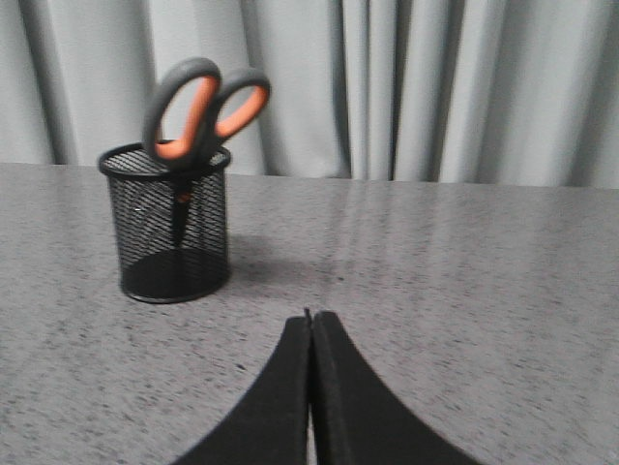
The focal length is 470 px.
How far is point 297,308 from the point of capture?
0.329m

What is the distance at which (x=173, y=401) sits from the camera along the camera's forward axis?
0.813 ft

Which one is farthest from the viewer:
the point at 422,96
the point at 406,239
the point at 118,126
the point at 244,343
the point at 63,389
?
the point at 118,126

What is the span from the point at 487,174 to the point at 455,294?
13.00 inches

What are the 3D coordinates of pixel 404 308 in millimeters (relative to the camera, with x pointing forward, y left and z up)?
(331, -64, -60)

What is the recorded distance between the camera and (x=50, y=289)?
1.137ft

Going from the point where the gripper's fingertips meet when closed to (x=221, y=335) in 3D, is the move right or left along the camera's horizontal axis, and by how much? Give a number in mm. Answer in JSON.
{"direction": "left", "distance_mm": 58}

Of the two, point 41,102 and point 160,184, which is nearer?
point 160,184

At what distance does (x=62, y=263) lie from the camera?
1.256 feet

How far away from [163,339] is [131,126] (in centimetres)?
40.8

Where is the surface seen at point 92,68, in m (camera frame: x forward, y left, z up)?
(0.586, 0.271, 0.189)

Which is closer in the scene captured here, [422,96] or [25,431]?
[25,431]

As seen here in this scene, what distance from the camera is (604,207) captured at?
520 mm

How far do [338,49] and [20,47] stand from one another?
394mm

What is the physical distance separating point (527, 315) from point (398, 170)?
321mm

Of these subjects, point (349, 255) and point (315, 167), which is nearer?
point (349, 255)

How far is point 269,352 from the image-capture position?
286 mm

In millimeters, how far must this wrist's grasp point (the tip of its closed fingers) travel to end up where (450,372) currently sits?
181

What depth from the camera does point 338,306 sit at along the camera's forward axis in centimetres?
33.2

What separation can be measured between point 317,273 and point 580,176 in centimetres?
41.9

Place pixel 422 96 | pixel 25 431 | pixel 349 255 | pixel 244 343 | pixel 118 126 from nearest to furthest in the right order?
1. pixel 25 431
2. pixel 244 343
3. pixel 349 255
4. pixel 422 96
5. pixel 118 126

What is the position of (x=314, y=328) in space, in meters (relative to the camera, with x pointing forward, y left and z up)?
(0.103, 0.000, -0.023)

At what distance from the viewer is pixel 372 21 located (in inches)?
21.60

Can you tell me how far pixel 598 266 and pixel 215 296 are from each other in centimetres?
31.0

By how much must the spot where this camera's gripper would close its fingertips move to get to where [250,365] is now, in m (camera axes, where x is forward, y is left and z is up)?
(0.157, 0.037, -0.051)

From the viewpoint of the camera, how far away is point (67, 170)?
0.603 metres

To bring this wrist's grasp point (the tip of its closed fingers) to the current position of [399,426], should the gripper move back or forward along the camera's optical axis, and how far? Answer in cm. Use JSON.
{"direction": "back", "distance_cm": 4.9}
